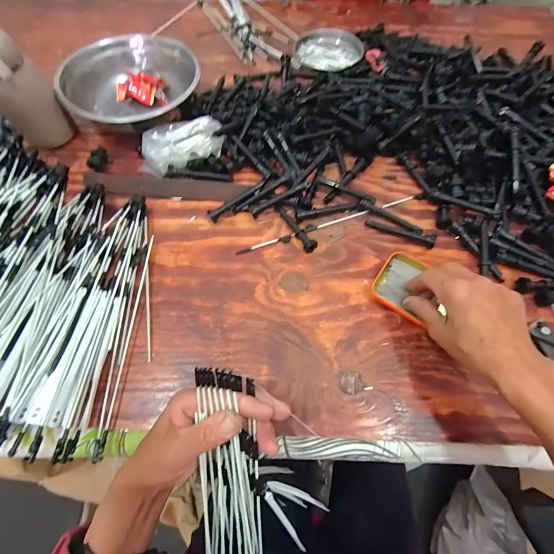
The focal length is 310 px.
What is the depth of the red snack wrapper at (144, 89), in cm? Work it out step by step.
Opposite edges: (115, 87), (167, 87)
True size ≈ 9.1 cm
Size in the image = 167 − 115 = 52 px
Depth = focal length × true size ÷ size in the image = 310 × 9.1 ÷ 52 = 54.2 cm
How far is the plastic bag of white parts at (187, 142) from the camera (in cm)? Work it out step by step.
Opposite edges: (142, 155), (224, 137)
True size ≈ 12.7 cm
Size in the image = √((224 − 142)² + (155 − 137)²) = 84 px
Depth = focal length × true size ÷ size in the image = 310 × 12.7 ÷ 84 = 46.9 cm
